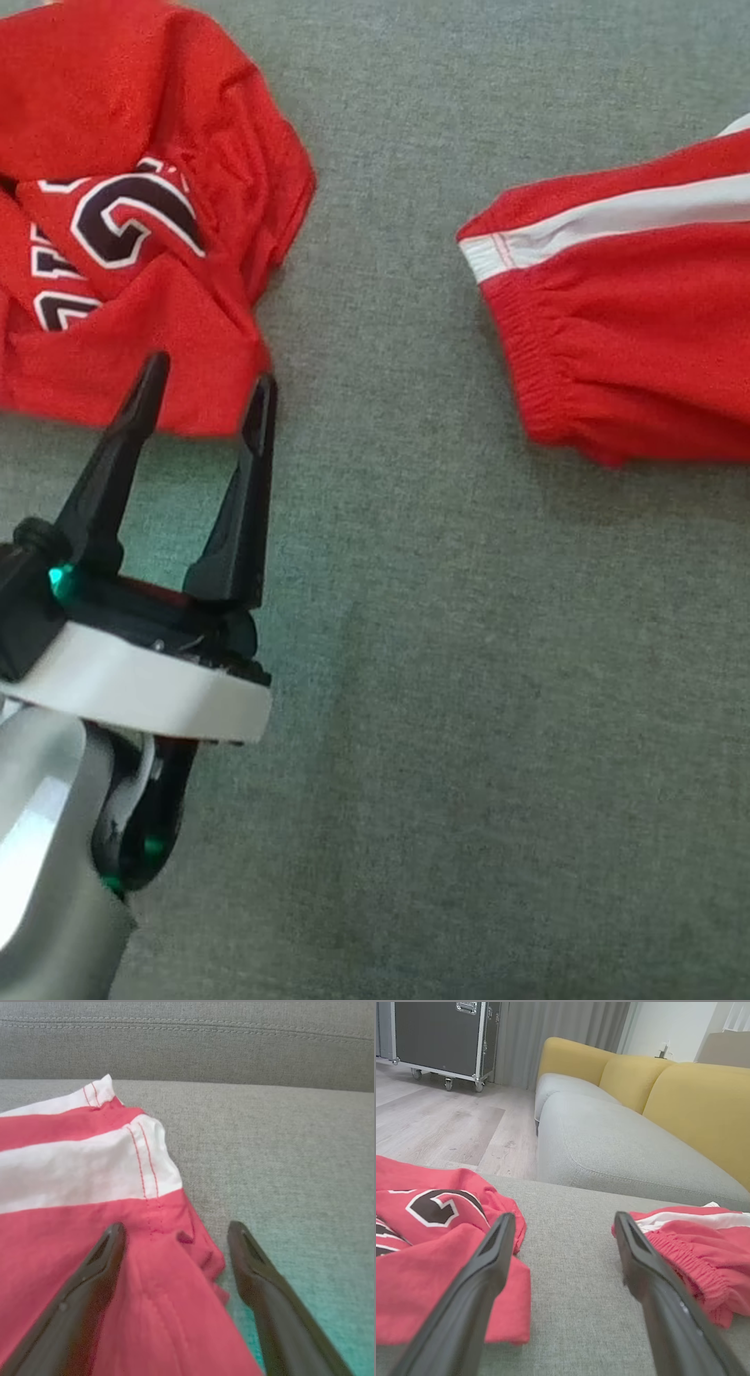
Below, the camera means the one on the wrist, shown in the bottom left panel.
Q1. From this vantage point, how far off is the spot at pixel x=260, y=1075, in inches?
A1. 12.2 inches

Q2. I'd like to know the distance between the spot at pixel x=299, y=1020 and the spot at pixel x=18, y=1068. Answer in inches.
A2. 12.9 inches

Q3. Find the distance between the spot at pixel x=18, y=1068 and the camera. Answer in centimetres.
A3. 31.2 centimetres

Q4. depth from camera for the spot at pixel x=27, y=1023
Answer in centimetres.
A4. 29.1 centimetres

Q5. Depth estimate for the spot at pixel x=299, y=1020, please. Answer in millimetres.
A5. 282 millimetres

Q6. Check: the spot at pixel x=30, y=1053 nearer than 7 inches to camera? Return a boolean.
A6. false

